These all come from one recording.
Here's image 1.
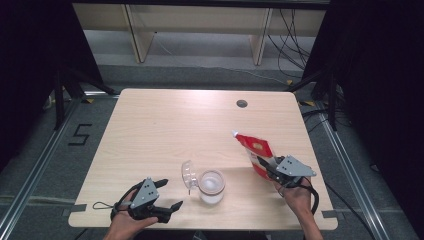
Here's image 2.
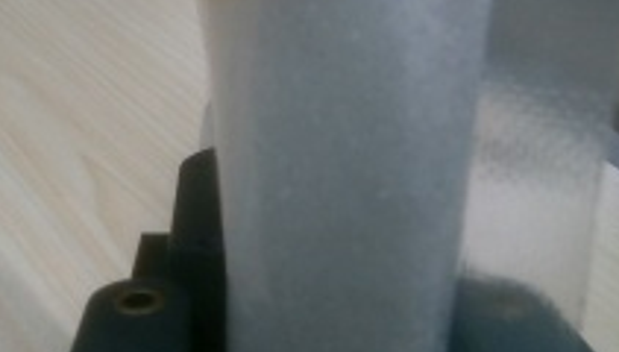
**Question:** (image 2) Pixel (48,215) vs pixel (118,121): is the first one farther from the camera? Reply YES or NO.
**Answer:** NO

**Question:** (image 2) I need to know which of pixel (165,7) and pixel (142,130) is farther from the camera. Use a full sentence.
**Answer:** Of the two, pixel (165,7) and pixel (142,130), the farther is pixel (165,7).

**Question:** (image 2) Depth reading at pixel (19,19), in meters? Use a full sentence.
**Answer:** Pixel (19,19) lies at roughly 0.328 m from the camera.

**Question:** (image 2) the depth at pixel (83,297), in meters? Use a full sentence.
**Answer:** The range from the camera to pixel (83,297) is 0.205 m.

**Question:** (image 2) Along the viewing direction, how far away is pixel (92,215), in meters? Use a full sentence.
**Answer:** Pixel (92,215) sits 0.235 m from the camera.

